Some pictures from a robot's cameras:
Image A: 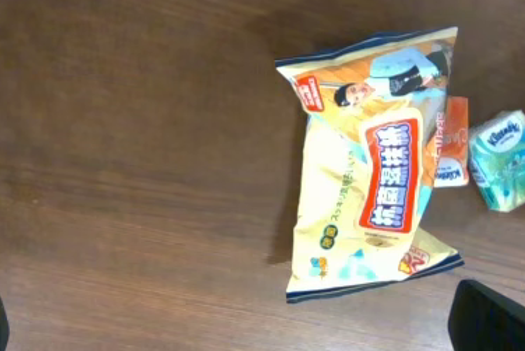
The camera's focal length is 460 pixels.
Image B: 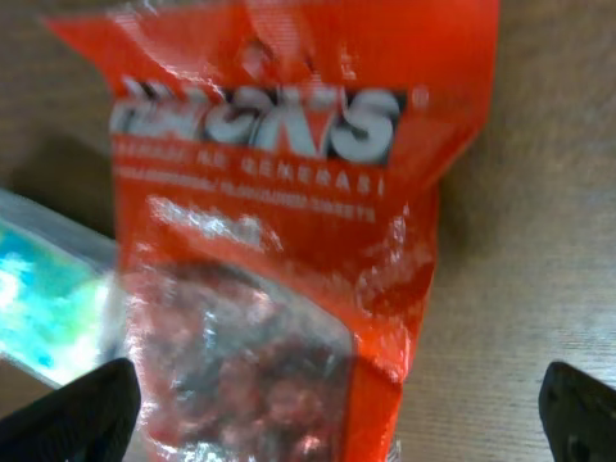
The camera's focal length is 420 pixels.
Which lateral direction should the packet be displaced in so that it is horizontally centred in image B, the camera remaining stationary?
right
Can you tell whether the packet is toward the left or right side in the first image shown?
right
